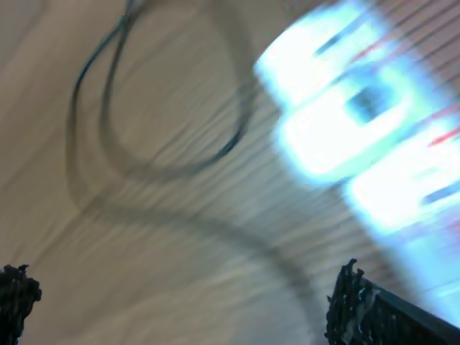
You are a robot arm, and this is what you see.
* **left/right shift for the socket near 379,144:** right: 4.0 inches
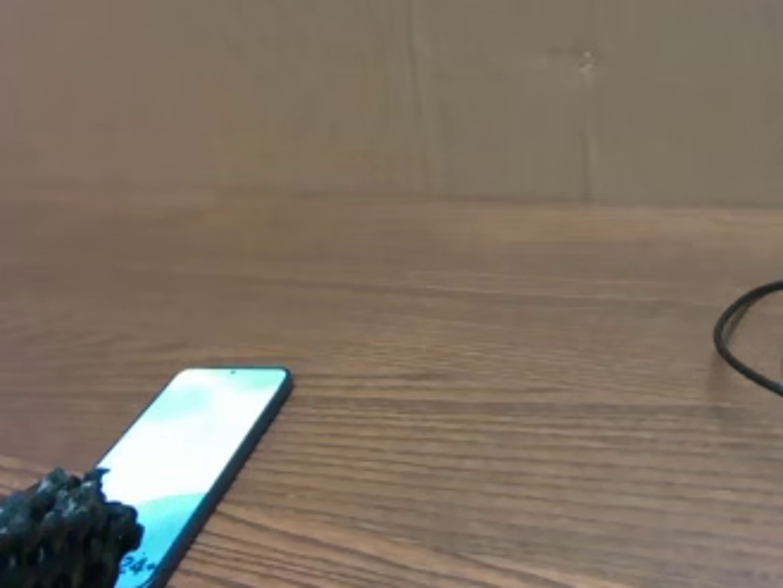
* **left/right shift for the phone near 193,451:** left: 6.2 inches
